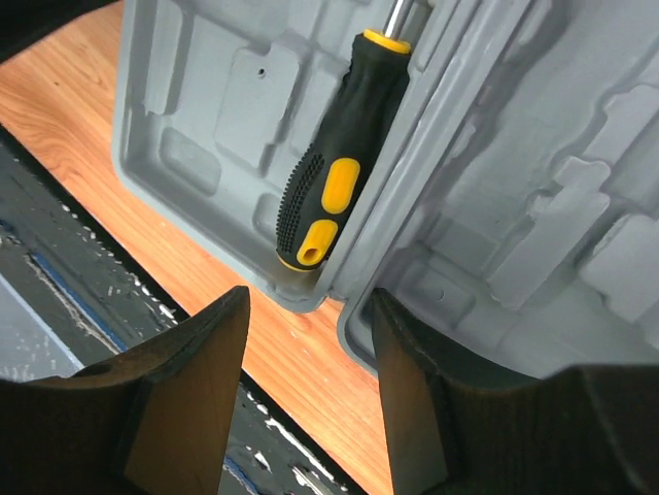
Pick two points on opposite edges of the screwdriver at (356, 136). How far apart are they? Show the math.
True size ≈ 2.0 cm
Opposite edges: (323, 120), (380, 148)
Size in the image = √((380 − 323)² + (148 − 120)²) = 64 px
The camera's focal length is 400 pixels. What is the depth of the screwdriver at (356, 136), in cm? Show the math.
Depth = focal length × true size ÷ size in the image = 400 × 2.0 ÷ 64 = 12.5 cm
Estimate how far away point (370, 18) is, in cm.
12.0
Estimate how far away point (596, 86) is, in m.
0.101
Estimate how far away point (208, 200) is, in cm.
17.2
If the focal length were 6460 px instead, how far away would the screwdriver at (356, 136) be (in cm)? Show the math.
Depth = focal length × true size ÷ size in the image = 6460 × 2.0 ÷ 64 = 201.9 cm
